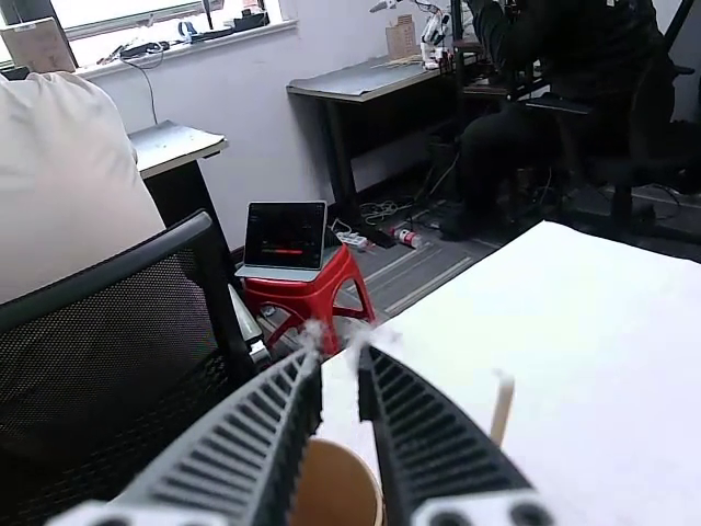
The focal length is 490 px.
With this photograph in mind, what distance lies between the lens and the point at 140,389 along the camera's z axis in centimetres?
65.4

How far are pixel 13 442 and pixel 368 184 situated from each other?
7.145 feet

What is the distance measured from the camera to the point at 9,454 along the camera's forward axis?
58.0 cm

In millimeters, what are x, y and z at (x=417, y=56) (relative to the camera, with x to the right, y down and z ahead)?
(311, -976, 2336)

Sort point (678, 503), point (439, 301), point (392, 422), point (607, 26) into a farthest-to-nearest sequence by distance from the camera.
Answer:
point (607, 26) → point (439, 301) → point (678, 503) → point (392, 422)

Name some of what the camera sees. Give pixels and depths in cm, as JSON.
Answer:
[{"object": "paper cup", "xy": [334, 487], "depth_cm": 26.0}]

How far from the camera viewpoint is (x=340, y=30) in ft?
7.669

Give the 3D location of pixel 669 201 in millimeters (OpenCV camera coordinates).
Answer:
(1372, -270, 2141)

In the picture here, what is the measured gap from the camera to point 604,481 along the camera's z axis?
39.4 cm

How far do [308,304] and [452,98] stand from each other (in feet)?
5.335

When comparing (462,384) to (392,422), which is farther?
(462,384)

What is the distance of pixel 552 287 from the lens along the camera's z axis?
2.008 ft

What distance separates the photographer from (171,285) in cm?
59.1

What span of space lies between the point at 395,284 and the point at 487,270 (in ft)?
4.577

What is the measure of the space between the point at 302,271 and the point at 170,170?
27.49 inches

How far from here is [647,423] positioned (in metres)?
0.430

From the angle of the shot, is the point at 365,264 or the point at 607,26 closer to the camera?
the point at 607,26

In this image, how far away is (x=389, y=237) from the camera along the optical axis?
2378mm
